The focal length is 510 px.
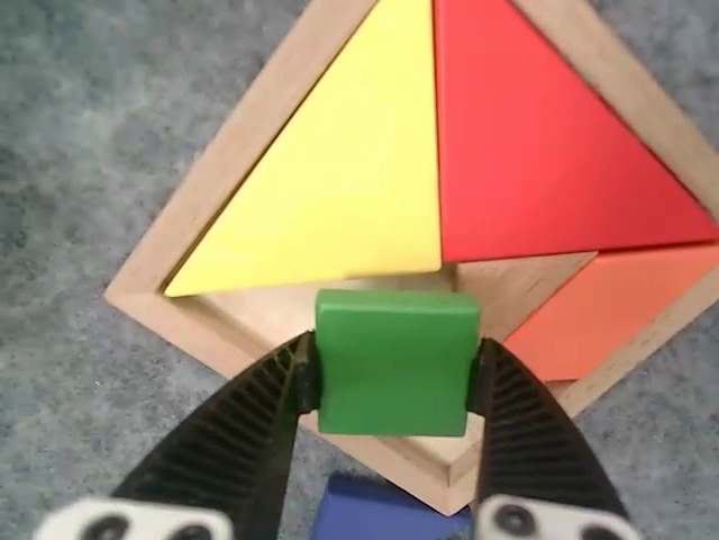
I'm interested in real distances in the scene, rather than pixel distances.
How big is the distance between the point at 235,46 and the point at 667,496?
0.188 meters

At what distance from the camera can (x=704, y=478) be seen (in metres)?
0.165

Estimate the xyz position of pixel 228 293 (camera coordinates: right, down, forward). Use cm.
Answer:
(-3.3, 0.8, 13.5)

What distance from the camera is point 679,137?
0.377 feet

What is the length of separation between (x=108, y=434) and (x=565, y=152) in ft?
0.492

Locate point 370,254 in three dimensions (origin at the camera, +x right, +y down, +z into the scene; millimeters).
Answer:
(4, -2, 122)

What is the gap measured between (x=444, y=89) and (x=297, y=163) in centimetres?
3.5

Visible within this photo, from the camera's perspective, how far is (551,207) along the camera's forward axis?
0.118 m

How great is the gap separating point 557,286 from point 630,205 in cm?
2.5

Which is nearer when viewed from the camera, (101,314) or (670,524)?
(101,314)

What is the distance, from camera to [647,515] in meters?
0.171

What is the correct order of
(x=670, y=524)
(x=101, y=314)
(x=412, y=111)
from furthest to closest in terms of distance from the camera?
(x=670, y=524) > (x=101, y=314) > (x=412, y=111)

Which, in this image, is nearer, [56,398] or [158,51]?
[158,51]

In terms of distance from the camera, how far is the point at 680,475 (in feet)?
0.538

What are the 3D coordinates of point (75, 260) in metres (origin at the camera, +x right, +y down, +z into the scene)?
(-0.073, -0.001, 0.135)

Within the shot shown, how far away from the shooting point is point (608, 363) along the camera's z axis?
5.42 inches

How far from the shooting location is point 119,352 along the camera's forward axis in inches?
5.73

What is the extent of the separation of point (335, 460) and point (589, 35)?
134 millimetres

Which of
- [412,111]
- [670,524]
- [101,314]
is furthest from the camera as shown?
[670,524]

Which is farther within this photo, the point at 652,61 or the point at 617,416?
the point at 617,416

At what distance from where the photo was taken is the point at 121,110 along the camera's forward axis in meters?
0.121

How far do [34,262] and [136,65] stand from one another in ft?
0.195

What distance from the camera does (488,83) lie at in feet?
0.351
